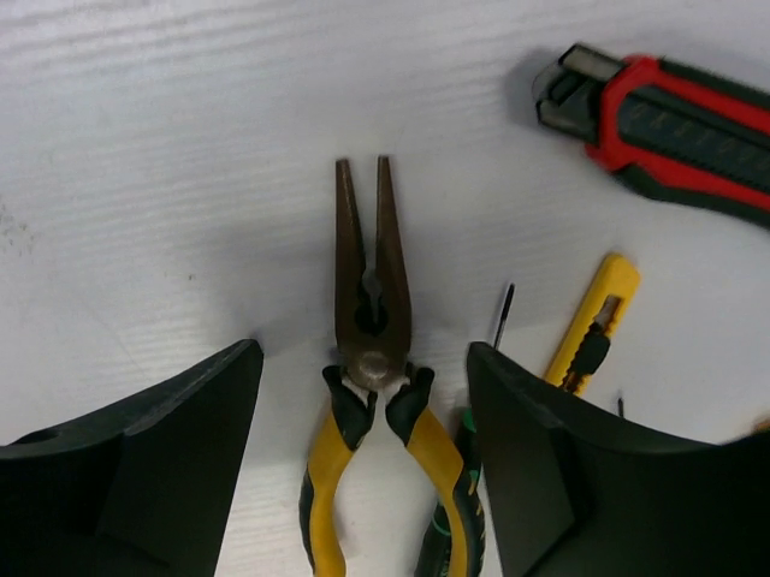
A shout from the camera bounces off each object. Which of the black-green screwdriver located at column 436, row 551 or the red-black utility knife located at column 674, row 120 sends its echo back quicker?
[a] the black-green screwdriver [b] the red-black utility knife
[b]
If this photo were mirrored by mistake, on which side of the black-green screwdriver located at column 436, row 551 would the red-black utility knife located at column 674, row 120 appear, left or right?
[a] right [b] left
[b]
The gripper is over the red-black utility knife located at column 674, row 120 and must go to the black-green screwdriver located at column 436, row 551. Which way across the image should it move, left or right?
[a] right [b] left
[b]
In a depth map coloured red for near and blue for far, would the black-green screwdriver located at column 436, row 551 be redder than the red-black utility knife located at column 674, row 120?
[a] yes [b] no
[b]
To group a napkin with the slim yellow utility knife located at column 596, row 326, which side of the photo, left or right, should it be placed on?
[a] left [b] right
[b]
